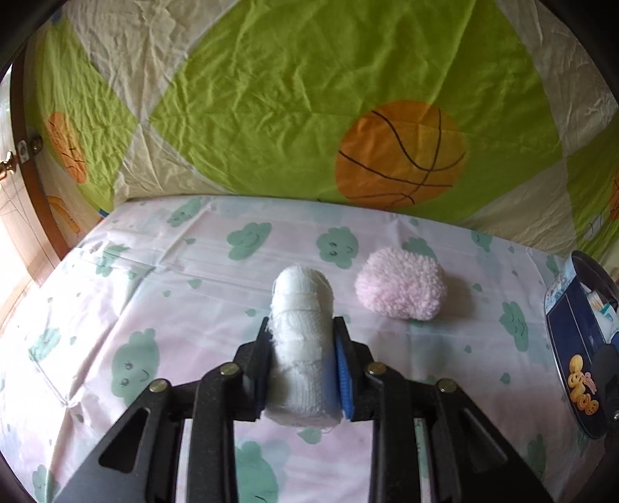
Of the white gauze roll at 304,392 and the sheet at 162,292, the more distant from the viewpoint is the sheet.
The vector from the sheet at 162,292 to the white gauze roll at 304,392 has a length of 0.17 metres.
